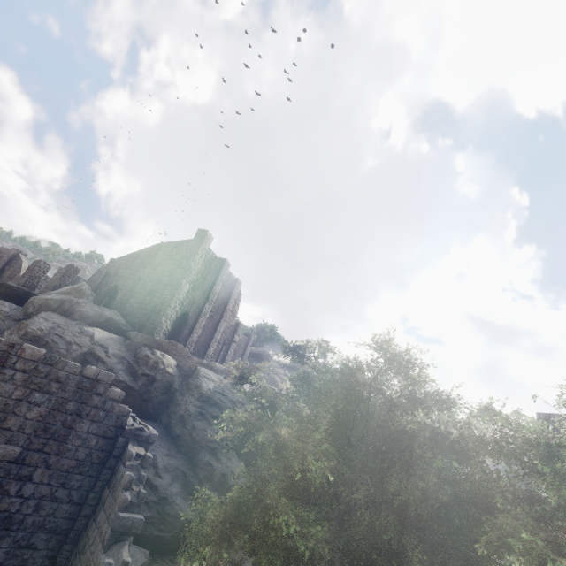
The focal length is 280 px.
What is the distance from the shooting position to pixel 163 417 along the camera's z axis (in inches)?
714

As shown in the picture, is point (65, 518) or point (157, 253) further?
point (157, 253)

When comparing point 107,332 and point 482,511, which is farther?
point 107,332

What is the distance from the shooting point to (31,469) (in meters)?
9.32

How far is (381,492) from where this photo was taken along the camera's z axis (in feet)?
22.8

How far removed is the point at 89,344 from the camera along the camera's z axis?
17984 mm

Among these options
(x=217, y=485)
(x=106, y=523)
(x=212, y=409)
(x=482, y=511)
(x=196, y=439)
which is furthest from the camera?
(x=212, y=409)

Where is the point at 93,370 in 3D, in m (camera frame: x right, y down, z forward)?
(-7.23, 3.32, 10.78)

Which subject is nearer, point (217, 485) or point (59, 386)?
point (59, 386)

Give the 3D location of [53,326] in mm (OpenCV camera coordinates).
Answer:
(-14584, 2782, 17984)

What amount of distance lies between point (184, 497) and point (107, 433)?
22.8 feet

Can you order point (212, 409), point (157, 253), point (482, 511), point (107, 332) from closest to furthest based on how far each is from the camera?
point (482, 511)
point (212, 409)
point (107, 332)
point (157, 253)

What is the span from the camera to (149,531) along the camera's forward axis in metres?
13.5

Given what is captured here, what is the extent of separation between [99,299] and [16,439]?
21.8m

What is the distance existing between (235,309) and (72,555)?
98.0 feet

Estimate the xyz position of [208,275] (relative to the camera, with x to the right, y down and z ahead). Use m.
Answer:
(-8.26, -0.83, 31.30)

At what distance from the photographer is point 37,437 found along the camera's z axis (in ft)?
31.4

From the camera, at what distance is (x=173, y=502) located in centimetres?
1420

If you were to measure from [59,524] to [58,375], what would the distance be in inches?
192

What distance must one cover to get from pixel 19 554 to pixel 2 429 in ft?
12.6

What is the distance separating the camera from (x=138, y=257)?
30203 millimetres

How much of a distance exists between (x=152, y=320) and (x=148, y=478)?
13.6 m

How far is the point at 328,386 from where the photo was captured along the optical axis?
9023mm
